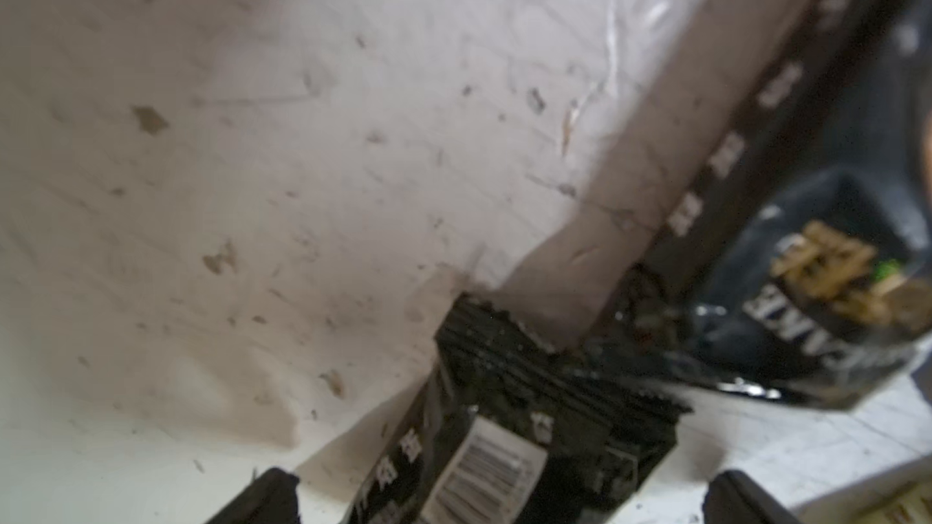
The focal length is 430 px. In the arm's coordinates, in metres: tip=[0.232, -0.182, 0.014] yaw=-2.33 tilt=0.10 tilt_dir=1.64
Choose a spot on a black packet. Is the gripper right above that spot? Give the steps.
Black packet: at (522, 448)
Where the gripper would land: (506, 491)
Error right in the image ≈ 0.004 m
Error up in the image ≈ 0.027 m
Image right, in the arm's axes = (cos(yaw), sin(yaw)) = (cos(-2.33), sin(-2.33)) = (-0.688, -0.725)
Image up, in the arm's axes = (-sin(yaw), cos(yaw)) = (0.725, -0.688)
Move = error right * image right + error up * image up = 0.004 * (-0.688, -0.725) + 0.027 * (0.725, -0.688) = (0.017, -0.021) m
Goal = tip + move = (0.232, -0.182) + (0.017, -0.021) = (0.249, -0.203) m
Distance to move = sqrt(0.017^2 + (-0.021)^2) = 0.027 m
Lined up (within 0.02 m)? 0.027 >= 0.02, so no
